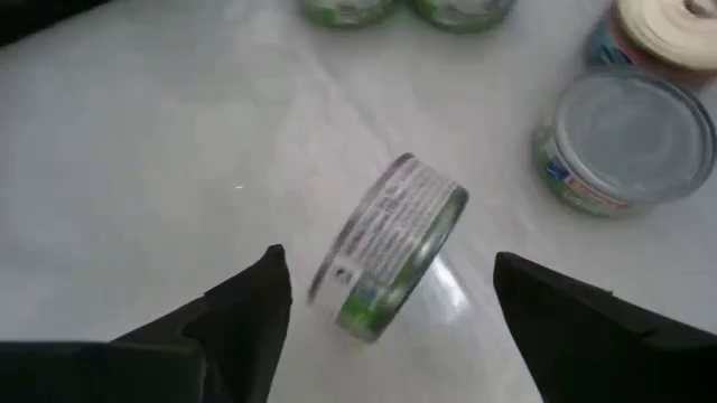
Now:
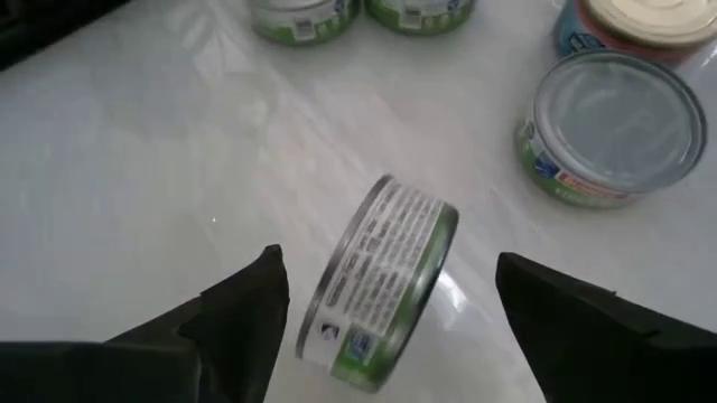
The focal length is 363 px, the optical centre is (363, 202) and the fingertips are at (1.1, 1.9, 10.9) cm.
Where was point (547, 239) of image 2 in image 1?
[550, 241]
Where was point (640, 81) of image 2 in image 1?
[661, 100]
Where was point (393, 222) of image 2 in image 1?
[412, 190]
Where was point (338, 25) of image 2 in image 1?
[379, 12]
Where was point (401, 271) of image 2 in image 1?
[411, 235]
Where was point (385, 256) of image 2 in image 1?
[400, 218]
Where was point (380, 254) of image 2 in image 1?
[396, 215]
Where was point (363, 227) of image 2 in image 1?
[385, 191]
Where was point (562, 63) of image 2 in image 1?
[589, 74]
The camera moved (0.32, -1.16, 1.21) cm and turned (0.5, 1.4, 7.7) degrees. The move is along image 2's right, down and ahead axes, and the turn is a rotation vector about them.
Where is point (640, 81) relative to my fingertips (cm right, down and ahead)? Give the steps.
Match in image 1: (661, 100)
Lens distortion: small
Corrected for the turn = (661, 100) rotated by (-0.5, -1.4, -7.7) degrees = (630, 68)
Parallax in y = 68 - 81 = -13 px
Pixels from centre = 68 - 202 = -134 px
Depth = (focal length * move down - pixels from centre * move ahead) / parallax = (363 * (-1.16) - (-134) * 1.21) / (-13) = (-421.08 - (-162.14)) / (-13) = -258.94 / (-13) = 19.9 cm
Right of the camera: about 15.4 cm
Down from the camera: about -6.8 cm
Offset = (right, down, depth) - fingertips = (15.4, -6.8, 19.9) - (1.1, 1.9, 10.9) = (14.3, -8.7, 9.0) cm
If I closed now, would that point be between the fingertips? no
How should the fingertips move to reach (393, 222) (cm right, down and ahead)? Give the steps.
Match in image 1: (412, 190)
Lens distortion: small
Corrected for the turn = (412, 190) rotated by (-0.5, -1.4, -7.7) degrees = (401, 187)
Parallax in y = 187 - 222 = -35 px
Pixels from centre = 187 - 202 = -15 px
Depth = (focal length * move down - pixels from centre * move ahead) / parallax = (363 * (-1.16) - (-15) * 1.21) / (-35) = (-421.08 - (-18.15)) / (-35) = -402.93 / (-35) = 11.5 cm
Right of the camera = (x - centre x) * depth / focal length = (393 - 363) * 11.5 / 363 = 1.0 cm
Down from the camera = (y - centre y) * depth / focal length = (222 - 202) * 11.5 / 363 = 0.6 cm
Offset = (right, down, depth) - fingertips = (1.0, 0.6, 11.5) - (1.1, 1.9, 10.9) = (-0.1, -1.3, 0.6) cm
If I closed now, would that point be between the fingertips? maybe
